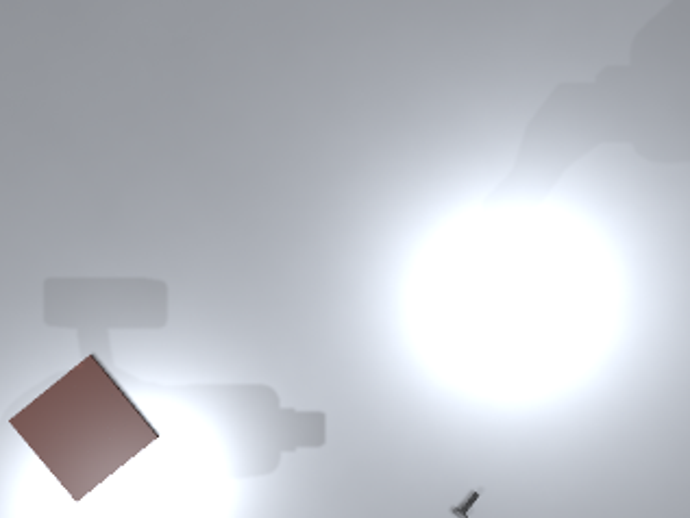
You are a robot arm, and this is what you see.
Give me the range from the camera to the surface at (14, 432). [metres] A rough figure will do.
Roughly 0.36m.
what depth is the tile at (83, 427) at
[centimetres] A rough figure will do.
Its depth is about 36cm.
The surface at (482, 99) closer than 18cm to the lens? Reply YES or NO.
NO
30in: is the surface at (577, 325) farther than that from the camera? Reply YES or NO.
NO
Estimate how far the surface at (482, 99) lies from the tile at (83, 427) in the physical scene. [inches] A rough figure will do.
It's about 12in.
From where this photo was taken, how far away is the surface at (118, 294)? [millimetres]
367mm from the camera.
